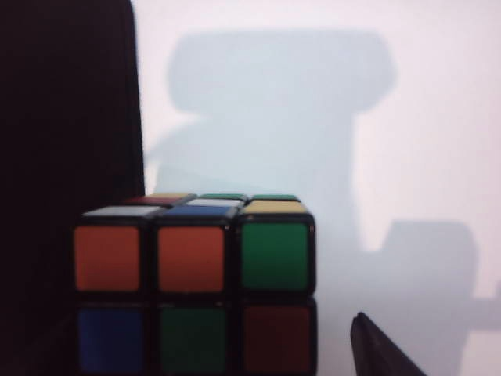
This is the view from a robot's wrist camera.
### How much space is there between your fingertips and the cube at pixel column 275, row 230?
~3.3 centimetres

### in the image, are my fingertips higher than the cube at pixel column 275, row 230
no

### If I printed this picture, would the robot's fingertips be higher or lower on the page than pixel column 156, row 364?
higher

